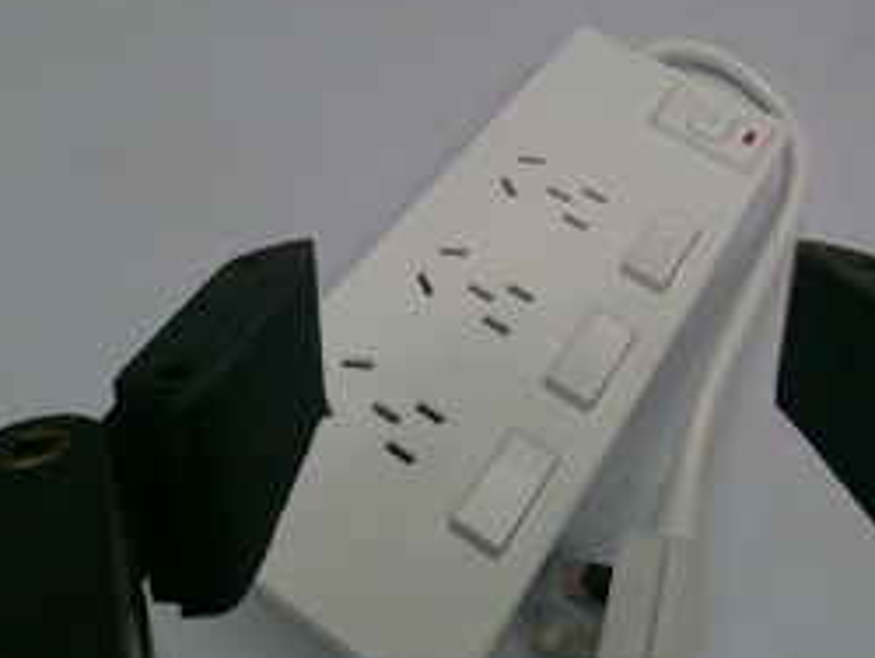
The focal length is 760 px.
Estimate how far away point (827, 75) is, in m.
0.31
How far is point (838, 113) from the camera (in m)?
0.30
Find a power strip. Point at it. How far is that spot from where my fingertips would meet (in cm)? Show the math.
Where the fingertips would meet: at (569, 338), depth ≈ 11.4 cm
Power strip: at (505, 313), depth ≈ 21.0 cm
Ahead = object depth − fingertip depth = 21.0 − 11.4 = 9.6 cm
Right of the fingertips ≈ -0.9 cm
Down from the fingertips ≈ 0.0 cm
Straight-line distance = √(ahead² + right² + down²) = √(9.6² + (-0.9)² + 0.0²) = 9.6 cm
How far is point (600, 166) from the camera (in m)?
0.24
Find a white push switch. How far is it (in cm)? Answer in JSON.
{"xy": [649, 264], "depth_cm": 22.1}
